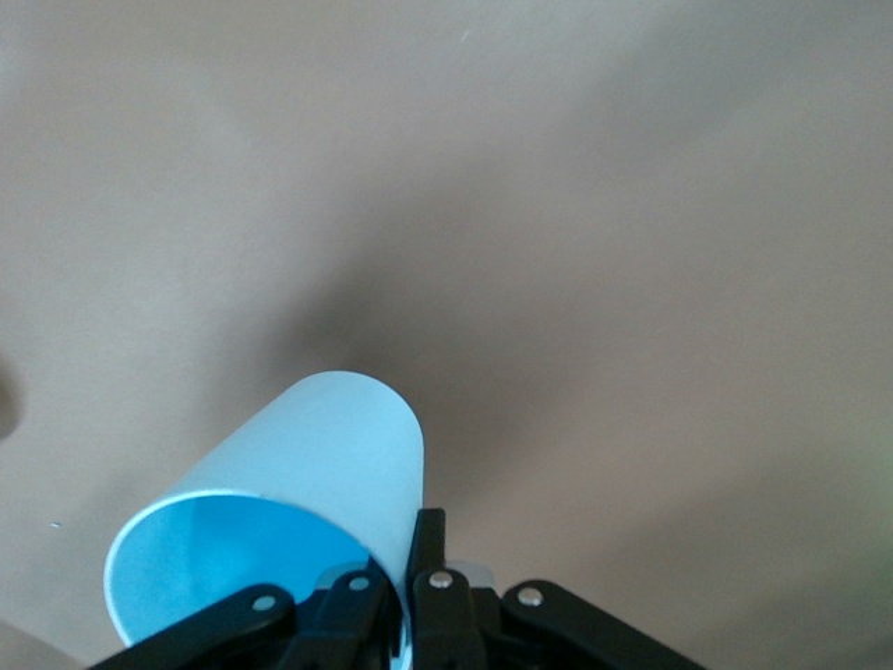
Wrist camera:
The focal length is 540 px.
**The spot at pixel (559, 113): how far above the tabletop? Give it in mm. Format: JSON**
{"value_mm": 0}

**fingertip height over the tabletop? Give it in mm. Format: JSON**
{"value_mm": 290}

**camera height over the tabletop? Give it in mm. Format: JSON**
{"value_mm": 413}

